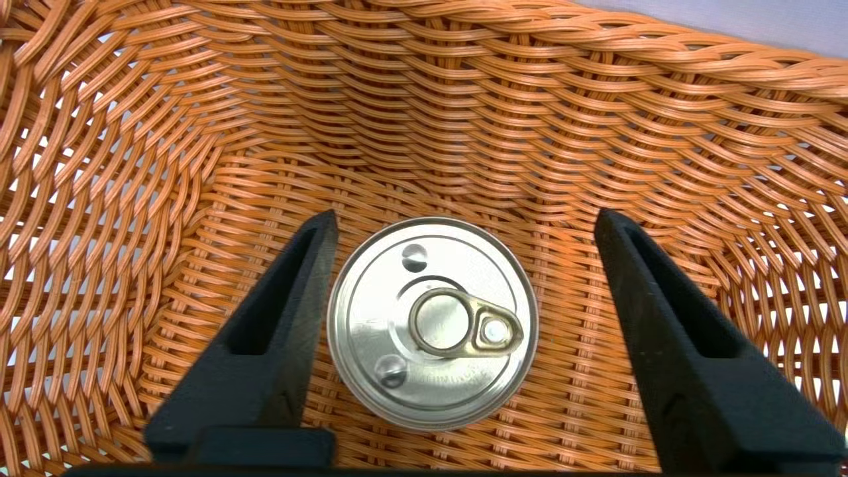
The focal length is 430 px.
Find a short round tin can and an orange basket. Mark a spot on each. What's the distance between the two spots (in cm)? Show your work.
Short round tin can: at (434, 312), depth ~ 14.1 cm
Orange basket: at (219, 118), depth ~ 17.5 cm
Difference in the image plane ~ 11.4 cm
Depth difference = 17.5 - 14.1 = 3.4 cm
Total distance = sqrt(difference in the image plane**2 + depth difference**2) = sqrt(11.4**2 + 3.4**2) = 11.9 cm
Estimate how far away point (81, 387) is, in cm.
14.9
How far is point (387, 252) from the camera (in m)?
0.142
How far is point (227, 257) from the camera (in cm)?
18.0
